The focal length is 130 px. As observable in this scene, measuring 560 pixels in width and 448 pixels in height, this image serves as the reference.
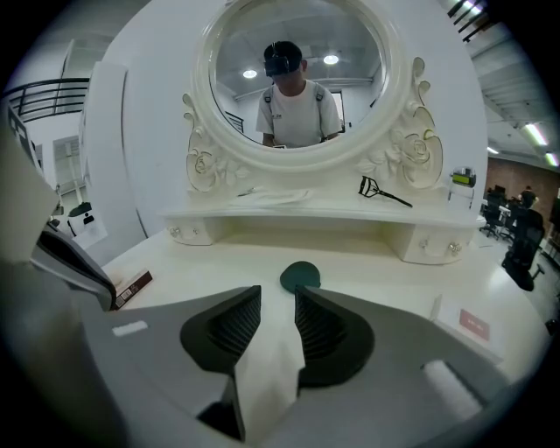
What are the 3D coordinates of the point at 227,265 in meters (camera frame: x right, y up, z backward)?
(-0.088, -0.080, -0.221)

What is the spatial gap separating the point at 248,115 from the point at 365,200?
14.245ft

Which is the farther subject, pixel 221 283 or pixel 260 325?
pixel 221 283

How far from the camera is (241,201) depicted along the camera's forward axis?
253mm

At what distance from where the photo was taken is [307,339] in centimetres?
8.6

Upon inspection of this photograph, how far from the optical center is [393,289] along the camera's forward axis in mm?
133

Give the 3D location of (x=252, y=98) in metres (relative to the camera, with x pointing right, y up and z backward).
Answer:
(-0.729, 3.576, -3.005)

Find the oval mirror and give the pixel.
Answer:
(302,79)

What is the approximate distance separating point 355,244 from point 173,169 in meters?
0.635

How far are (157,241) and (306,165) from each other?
1.520 feet

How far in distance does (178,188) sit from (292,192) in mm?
466

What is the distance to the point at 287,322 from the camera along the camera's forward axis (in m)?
0.123

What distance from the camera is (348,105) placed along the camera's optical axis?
8.918 feet

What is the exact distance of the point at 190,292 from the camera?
0.163 metres

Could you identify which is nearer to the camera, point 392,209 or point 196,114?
point 392,209

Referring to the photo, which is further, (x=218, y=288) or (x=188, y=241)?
(x=188, y=241)

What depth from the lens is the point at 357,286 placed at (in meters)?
0.152

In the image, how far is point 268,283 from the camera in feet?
0.588
